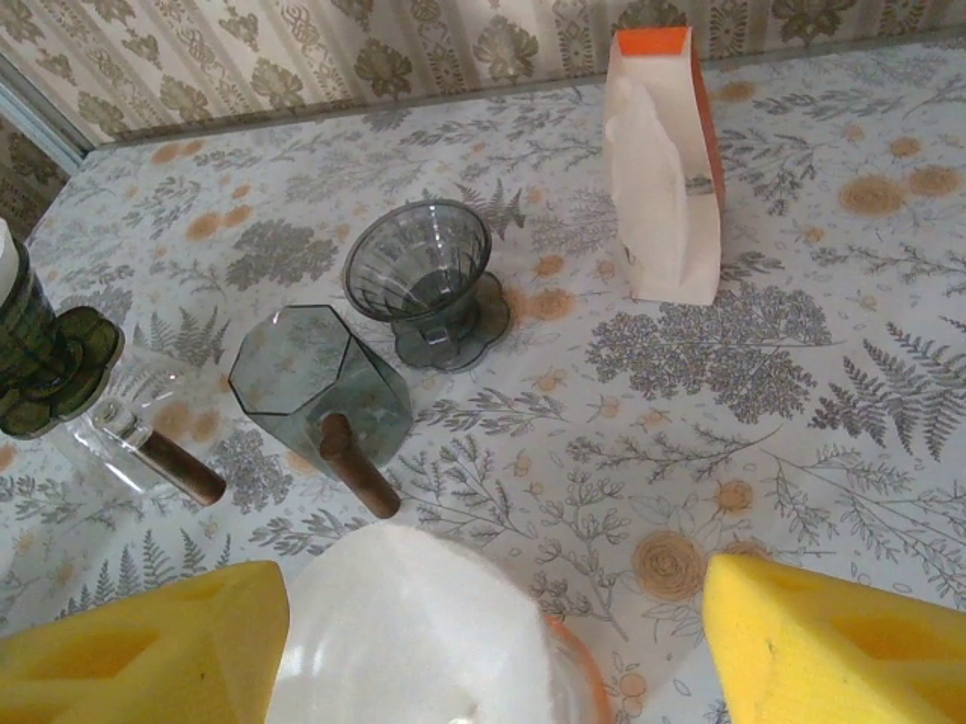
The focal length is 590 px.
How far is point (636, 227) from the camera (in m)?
0.389
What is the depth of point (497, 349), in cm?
44.1
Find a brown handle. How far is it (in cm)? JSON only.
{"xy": [340, 451], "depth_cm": 31.9}
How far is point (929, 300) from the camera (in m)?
0.370
